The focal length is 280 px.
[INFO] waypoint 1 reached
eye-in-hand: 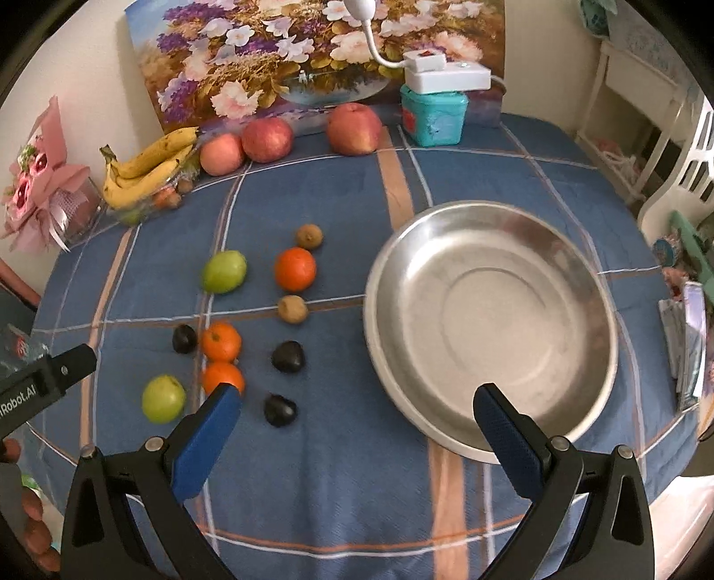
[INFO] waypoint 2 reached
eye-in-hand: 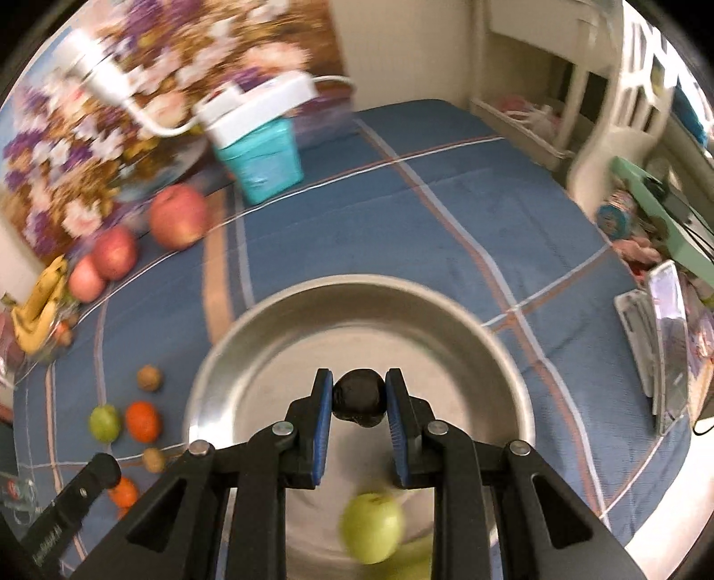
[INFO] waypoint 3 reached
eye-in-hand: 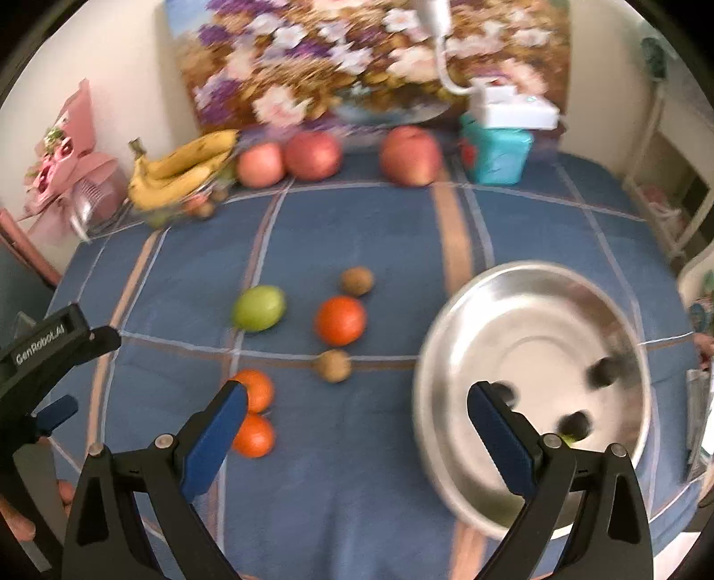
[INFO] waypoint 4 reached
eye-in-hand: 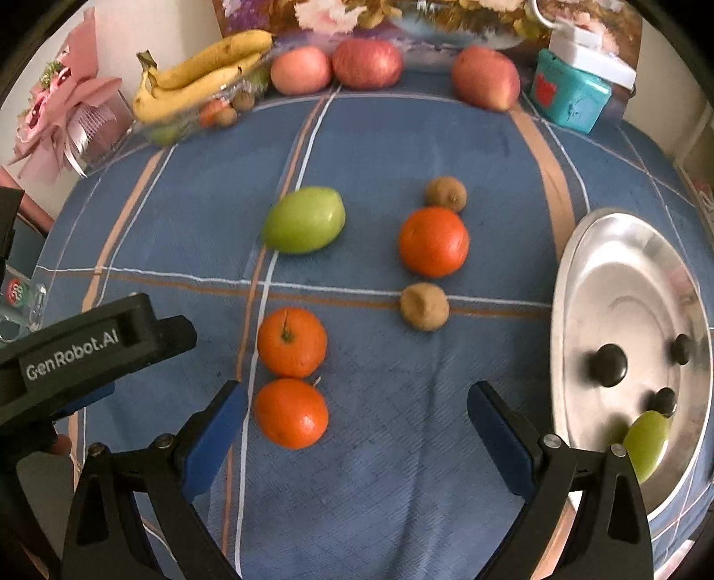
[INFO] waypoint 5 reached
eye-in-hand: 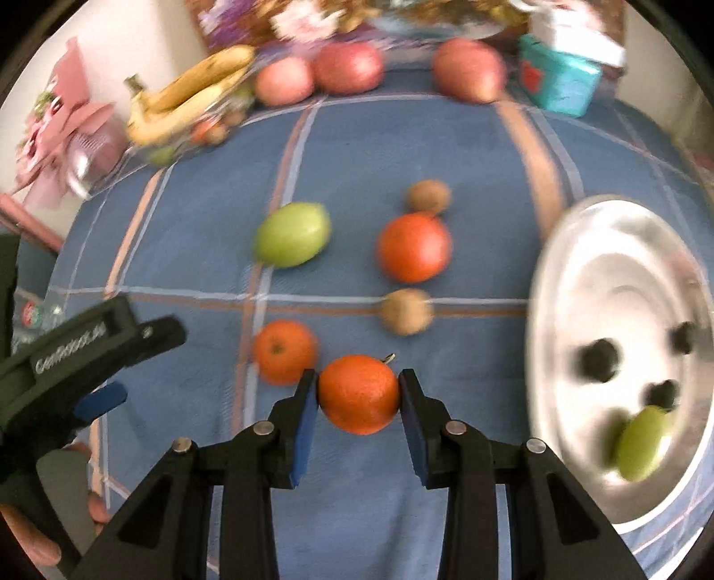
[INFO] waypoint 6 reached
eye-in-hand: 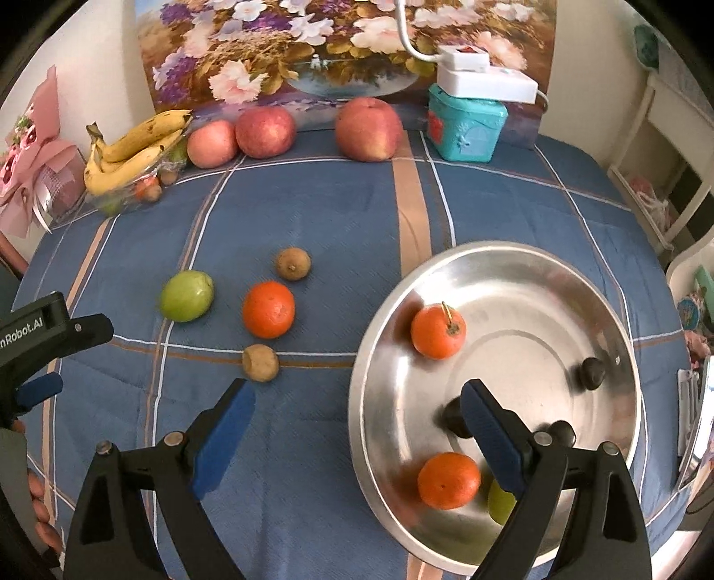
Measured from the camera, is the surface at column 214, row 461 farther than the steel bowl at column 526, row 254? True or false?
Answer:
False
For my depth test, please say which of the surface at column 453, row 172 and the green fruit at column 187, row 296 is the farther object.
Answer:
surface at column 453, row 172
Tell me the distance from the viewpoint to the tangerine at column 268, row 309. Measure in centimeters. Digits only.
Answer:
16.2
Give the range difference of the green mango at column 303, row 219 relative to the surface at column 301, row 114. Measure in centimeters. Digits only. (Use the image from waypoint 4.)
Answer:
-7.8
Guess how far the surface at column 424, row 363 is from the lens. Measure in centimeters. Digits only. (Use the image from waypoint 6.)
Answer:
17.3
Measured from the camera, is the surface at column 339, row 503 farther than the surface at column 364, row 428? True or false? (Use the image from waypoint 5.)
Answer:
True
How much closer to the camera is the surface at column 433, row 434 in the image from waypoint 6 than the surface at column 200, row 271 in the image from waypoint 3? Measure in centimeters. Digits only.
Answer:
12.9
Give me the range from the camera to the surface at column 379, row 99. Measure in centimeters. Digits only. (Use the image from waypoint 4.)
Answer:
21.5
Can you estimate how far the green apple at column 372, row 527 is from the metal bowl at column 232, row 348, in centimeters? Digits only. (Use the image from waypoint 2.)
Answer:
15.0
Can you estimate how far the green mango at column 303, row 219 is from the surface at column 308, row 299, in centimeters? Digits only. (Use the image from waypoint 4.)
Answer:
4.5
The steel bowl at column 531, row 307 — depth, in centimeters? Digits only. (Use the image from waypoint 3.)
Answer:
21.0
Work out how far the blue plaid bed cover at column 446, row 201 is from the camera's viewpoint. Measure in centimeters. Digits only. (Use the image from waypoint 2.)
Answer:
25.0
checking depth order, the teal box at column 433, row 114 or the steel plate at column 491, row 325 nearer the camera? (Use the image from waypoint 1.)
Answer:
steel plate
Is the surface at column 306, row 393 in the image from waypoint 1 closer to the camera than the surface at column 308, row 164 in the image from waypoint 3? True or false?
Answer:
True
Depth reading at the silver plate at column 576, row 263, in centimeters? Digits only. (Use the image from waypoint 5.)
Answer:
13.1
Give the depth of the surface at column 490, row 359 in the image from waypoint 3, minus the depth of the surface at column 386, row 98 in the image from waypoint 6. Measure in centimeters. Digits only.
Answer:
-7.7
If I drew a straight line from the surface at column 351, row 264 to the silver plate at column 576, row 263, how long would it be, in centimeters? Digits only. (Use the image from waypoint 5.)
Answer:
14.7
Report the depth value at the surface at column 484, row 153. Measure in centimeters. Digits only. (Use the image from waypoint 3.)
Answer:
26.3
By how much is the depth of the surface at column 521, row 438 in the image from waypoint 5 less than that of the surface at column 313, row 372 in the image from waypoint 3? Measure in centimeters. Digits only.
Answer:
9.4
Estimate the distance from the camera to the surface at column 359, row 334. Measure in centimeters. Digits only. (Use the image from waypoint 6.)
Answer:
18.3
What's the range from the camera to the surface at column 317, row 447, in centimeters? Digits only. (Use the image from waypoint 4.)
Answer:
12.8
